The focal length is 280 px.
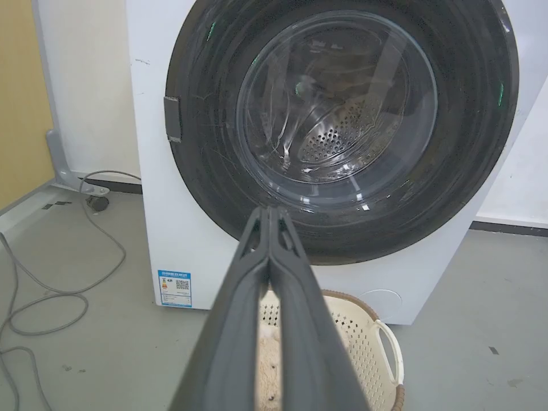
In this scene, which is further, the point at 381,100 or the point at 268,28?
the point at 381,100

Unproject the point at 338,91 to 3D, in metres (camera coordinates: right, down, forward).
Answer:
(0.105, -0.185, 0.445)

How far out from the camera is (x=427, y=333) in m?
0.694

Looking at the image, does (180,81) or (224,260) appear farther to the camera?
(224,260)

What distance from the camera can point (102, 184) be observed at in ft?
3.507

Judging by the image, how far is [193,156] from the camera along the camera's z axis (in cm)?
41.5

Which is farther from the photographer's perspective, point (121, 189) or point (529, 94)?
point (121, 189)

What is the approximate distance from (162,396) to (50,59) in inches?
40.15

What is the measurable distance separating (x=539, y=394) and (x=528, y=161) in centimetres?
81.2

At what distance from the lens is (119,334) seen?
59.9 cm

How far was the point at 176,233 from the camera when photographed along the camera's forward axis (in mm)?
530

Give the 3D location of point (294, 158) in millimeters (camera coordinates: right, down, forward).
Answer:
(37, -86, 506)

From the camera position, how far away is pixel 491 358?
65.1cm

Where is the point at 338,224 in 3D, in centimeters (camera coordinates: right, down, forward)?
(11.6, 3.4, 49.7)

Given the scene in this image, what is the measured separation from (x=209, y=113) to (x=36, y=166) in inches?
32.73

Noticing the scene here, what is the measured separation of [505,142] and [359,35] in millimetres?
261

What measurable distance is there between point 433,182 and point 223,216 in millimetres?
350

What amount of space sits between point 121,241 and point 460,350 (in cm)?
96.4

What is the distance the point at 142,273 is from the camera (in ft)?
2.462

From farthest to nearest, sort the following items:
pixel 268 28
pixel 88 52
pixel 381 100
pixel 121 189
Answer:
pixel 121 189 → pixel 88 52 → pixel 381 100 → pixel 268 28

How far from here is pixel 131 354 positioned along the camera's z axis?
56.7 cm

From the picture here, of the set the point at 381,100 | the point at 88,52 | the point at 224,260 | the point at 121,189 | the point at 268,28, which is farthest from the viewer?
the point at 121,189

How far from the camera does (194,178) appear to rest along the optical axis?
43.6 cm
